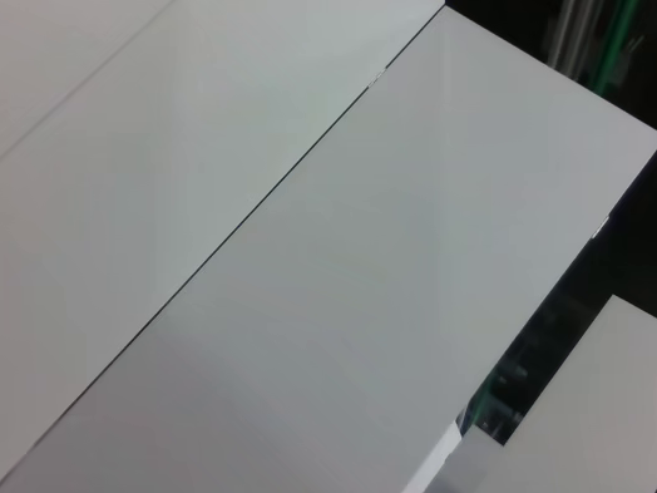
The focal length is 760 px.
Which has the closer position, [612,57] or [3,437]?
[3,437]

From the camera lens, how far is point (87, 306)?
0.85 metres

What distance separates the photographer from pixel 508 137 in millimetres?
1119

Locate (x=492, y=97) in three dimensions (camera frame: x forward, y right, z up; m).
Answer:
(1.149, 0.243, 0.223)

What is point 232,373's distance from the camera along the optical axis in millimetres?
947

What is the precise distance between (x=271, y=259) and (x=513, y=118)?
42.1 centimetres

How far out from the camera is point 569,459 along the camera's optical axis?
1.58 m

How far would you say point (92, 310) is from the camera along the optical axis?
86.5cm

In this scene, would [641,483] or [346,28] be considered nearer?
[346,28]

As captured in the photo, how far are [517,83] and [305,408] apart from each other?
23.15 inches

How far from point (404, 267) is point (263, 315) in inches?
7.80

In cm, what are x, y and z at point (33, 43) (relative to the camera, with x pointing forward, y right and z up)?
(62.8, -24.5, 16.9)

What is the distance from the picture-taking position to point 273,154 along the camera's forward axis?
102.9cm

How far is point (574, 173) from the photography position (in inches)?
43.36

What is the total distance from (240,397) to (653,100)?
2.99 m

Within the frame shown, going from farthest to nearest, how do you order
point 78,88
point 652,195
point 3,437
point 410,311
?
point 652,195 > point 410,311 > point 3,437 > point 78,88

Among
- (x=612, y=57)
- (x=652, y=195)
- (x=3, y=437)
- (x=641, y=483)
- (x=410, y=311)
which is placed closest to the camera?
(x=3, y=437)

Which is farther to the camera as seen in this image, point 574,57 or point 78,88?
point 574,57

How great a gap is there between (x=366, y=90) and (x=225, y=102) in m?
0.32

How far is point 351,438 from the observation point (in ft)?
3.03

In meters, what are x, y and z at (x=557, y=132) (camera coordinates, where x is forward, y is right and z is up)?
(1.129, 0.332, 0.166)

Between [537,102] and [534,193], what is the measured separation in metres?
0.16

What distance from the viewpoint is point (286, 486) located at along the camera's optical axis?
89.8cm
